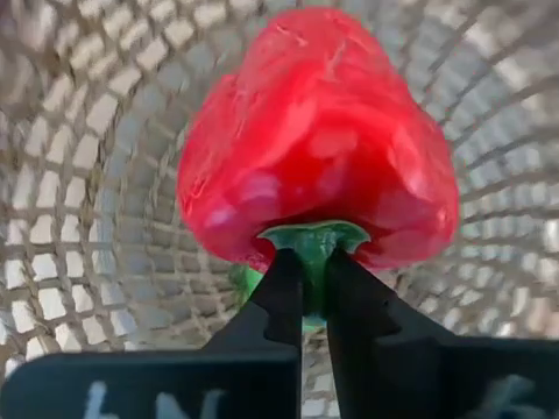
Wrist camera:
What's the z-distance of the red pepper @ <316, 139> from the camera? (Unit: centimeters) Just the number. Answer: 7.9
nearer the camera? pixel <446, 196> or pixel <209, 32> Answer: pixel <446, 196>
I'd like the distance from the camera to pixel <351, 156>. (Unit: centimeters) Just the number. Answer: 7.9
How far is pixel <262, 261> from me, looking through this camera? (Unit: centimeters) Just the number. Answer: 10.9
Need depth of pixel <289, 29> from the camera. (Unit: centimeters) Just the number. Answer: 10.2
How far does the camera sit from pixel <316, 221>? (Unit: centimeters) Just the number. Answer: 9.3
Camera distance of pixel <282, 246>? (Unit: centimeters) Just the number. Answer: 9.9
